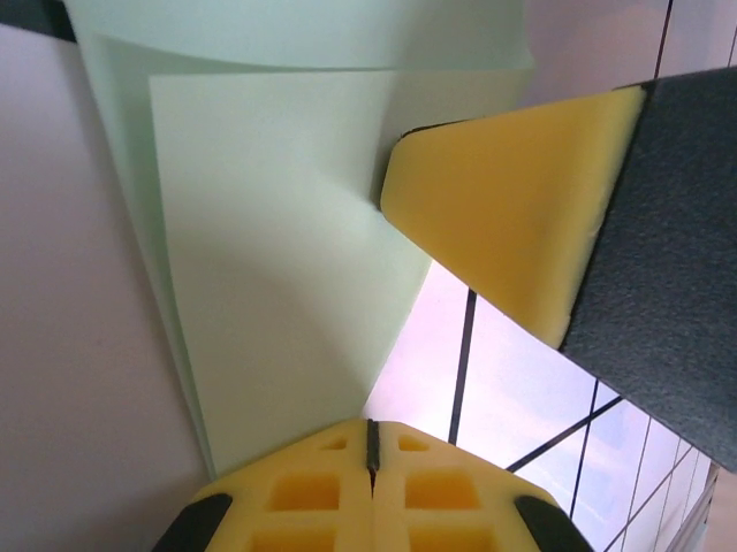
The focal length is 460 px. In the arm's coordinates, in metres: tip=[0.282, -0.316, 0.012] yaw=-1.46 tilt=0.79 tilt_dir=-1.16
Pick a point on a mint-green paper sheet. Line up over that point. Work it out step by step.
Mint-green paper sheet: at (134, 40)
Going straight down, the gripper lands at: (361, 437)
Gap right in the image ≈ -0.036 m
Gap up in the image ≈ 0.070 m
Image right, in the arm's axes = (cos(yaw), sin(yaw)) = (cos(-1.46), sin(-1.46)) = (0.111, -0.994)
Image up, in the arm's axes = (-sin(yaw), cos(yaw)) = (0.994, 0.111)
Move = gap right · image right + gap up · image up = -0.036 · (0.111, -0.994) + 0.070 · (0.994, 0.111) = (0.066, 0.044) m
Target = tip + move = (0.282, -0.316) + (0.066, 0.044) = (0.348, -0.272) m
Length of the move = √(0.066² + 0.044²) = 0.079 m
Lined up before moving (within 0.02 m)? 0.079 ≥ 0.02, so no
